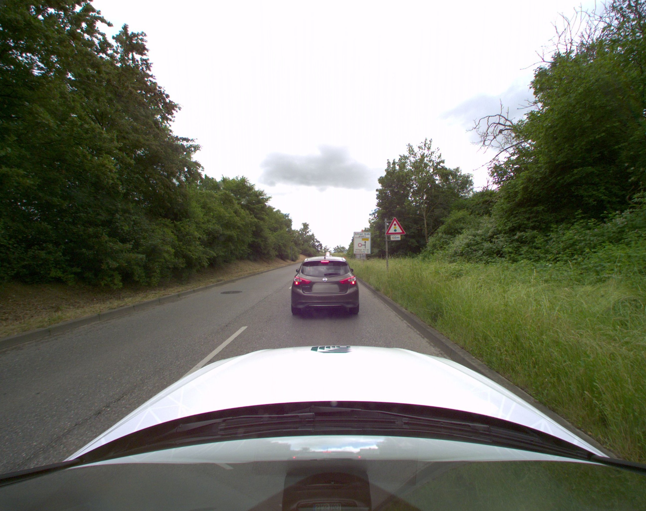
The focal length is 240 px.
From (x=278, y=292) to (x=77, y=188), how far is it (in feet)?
23.6

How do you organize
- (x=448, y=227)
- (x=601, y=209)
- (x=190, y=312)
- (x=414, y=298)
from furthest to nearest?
(x=448, y=227) > (x=601, y=209) > (x=190, y=312) > (x=414, y=298)

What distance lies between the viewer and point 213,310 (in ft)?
22.4

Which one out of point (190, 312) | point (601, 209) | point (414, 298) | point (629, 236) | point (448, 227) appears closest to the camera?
point (414, 298)

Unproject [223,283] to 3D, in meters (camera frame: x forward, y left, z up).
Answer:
(12.58, 5.43, -1.48)

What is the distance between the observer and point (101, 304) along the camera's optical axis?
6.82m

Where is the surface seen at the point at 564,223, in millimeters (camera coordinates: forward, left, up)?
(10992, -10767, 1372)

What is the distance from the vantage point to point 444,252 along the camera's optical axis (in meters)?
16.9

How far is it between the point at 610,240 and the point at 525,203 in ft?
17.3

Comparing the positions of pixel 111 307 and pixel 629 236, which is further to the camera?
pixel 629 236

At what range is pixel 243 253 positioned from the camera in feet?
76.8

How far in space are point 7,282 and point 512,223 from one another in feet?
61.7

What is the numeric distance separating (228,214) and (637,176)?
745 inches

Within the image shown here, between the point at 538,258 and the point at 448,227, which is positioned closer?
the point at 538,258

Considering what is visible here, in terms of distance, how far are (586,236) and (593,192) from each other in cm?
278

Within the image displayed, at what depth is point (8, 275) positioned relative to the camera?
20.5 feet

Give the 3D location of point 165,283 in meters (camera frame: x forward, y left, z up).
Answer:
(10.75, 7.20, -1.29)

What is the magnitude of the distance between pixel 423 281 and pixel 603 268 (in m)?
4.08

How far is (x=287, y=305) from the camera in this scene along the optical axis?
24.3 feet

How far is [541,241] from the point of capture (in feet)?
34.9

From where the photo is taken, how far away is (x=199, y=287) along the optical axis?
1044 cm

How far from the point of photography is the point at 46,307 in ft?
20.1
